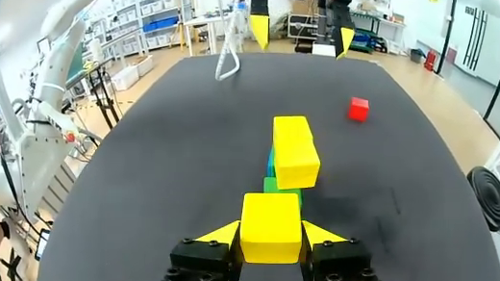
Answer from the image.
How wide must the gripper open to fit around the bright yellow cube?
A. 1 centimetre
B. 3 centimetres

B

